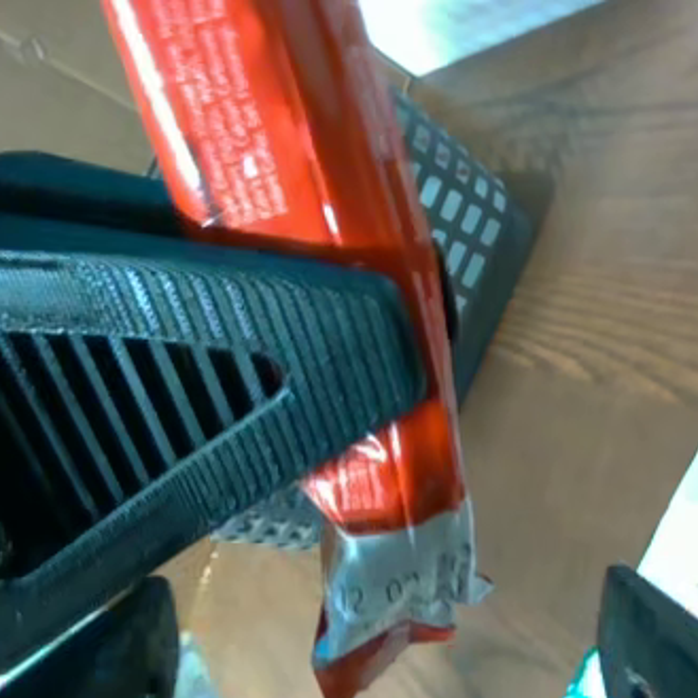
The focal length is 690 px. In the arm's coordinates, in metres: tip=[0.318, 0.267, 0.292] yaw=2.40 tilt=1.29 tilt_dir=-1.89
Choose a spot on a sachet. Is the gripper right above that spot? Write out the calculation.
Sachet: pixel (391, 576)
Going straight down, the gripper lands at: (372, 631)
Error right in the picture ≈ 0.005 m
Error up in the picture ≈ 0.006 m
Picture right, in the arm's axes = (cos(yaw), sin(yaw)) = (cos(2.40), sin(2.40)) = (-0.737, 0.675)
Picture up, in the arm's axes = (-sin(yaw), cos(yaw)) = (-0.675, -0.737)
Move = error right × picture right + error up × picture up = 0.005 × (-0.737, 0.675) + 0.006 × (-0.675, -0.737) = (-0.008, -0.001) m
Goal = tip + move = (0.318, 0.267) + (-0.008, -0.001) = (0.310, 0.266) m
Length of the move = √((-0.008)² + (-0.001)²) = 0.008 m
Lined up (within 0.02 m)? 0.008 < 0.02, so yes
